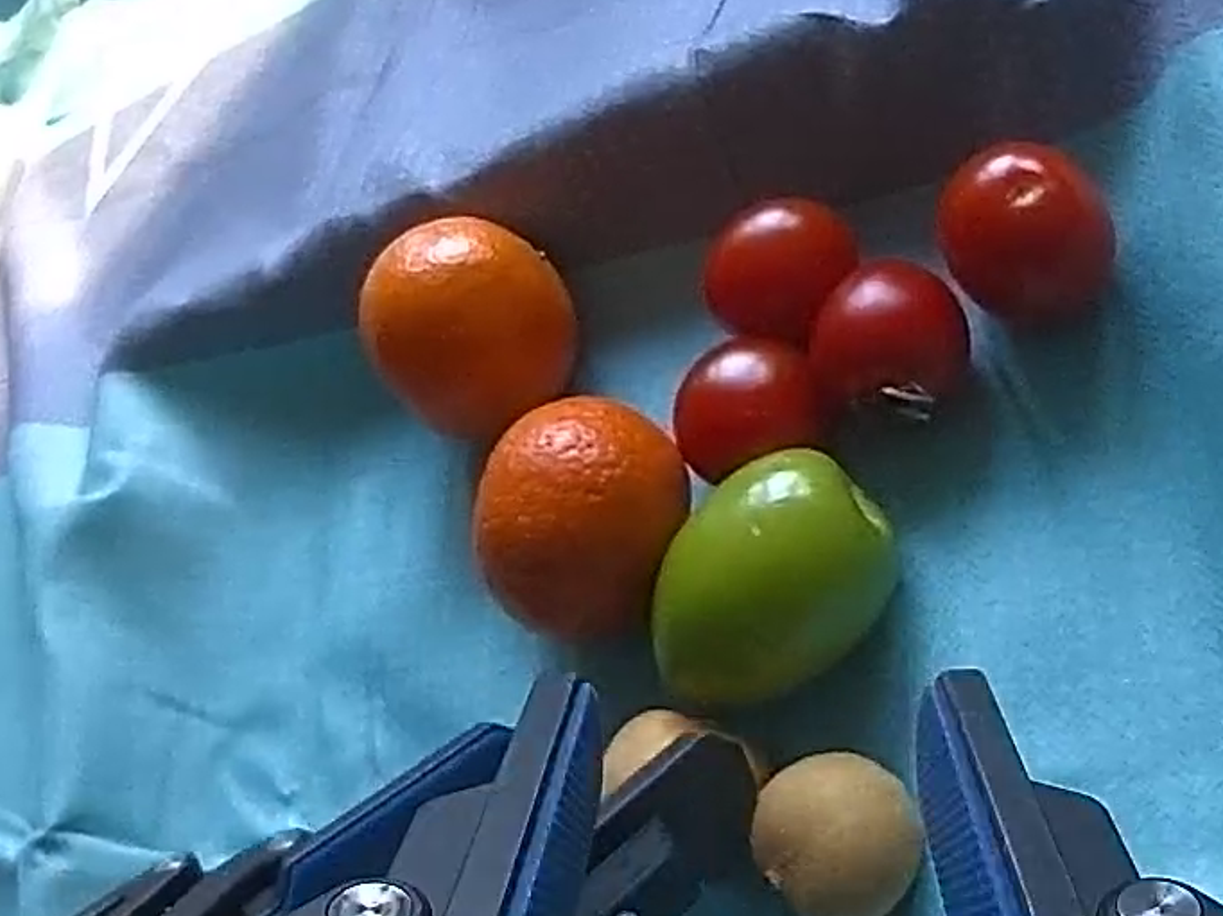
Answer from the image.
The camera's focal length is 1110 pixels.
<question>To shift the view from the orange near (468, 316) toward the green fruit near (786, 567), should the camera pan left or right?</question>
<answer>right</answer>
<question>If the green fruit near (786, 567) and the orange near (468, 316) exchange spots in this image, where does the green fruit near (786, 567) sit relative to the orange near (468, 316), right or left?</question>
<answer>left</answer>
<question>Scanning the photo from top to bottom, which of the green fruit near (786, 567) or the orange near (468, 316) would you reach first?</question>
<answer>the orange</answer>
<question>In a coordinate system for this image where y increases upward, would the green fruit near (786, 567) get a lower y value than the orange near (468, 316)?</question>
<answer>yes</answer>
